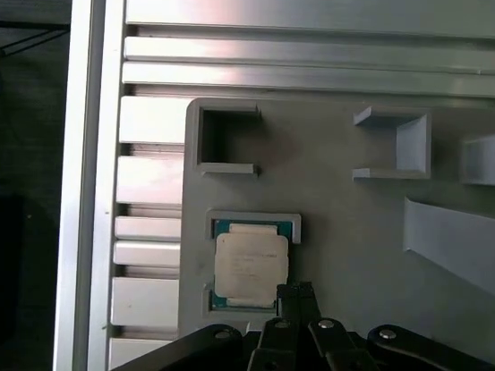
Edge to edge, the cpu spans 4.4 cm.
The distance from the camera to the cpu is 20.9 cm.
